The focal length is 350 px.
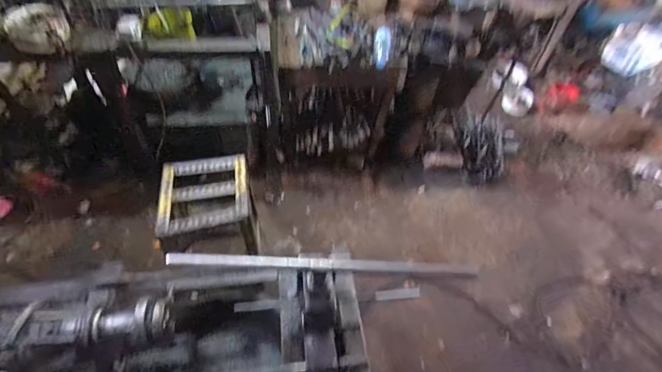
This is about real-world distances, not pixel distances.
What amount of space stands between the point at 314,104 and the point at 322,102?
39 millimetres

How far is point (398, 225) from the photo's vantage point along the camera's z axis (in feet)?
5.527

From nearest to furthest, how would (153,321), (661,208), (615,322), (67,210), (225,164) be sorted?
(153,321) → (225,164) → (615,322) → (67,210) → (661,208)

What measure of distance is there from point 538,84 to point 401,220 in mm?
1491

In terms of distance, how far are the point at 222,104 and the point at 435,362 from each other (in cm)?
143.8

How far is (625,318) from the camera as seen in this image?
139.7 cm

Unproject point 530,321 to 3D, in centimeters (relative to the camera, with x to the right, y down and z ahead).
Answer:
(80.2, 54.5, 142.0)

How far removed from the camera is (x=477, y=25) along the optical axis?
132.1 centimetres

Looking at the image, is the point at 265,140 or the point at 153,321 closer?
the point at 153,321

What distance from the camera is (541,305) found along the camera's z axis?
1447mm

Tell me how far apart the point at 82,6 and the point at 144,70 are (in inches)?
11.36

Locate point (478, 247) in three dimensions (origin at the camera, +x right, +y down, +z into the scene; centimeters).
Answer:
(66.0, 27.3, 157.7)

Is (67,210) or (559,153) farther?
(559,153)

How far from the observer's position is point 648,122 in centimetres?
202.4

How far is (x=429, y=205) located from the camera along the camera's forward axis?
5.734ft

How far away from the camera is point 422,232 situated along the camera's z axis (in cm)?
164.7

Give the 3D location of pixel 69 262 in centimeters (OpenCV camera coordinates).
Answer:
(-110.0, 32.4, 148.5)

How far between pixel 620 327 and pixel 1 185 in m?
2.706

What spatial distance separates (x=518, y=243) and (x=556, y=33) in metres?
1.499

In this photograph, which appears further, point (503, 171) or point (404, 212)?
point (503, 171)

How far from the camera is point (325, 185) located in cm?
168.8

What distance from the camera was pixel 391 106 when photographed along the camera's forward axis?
159.4cm

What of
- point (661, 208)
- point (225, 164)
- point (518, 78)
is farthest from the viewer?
point (518, 78)
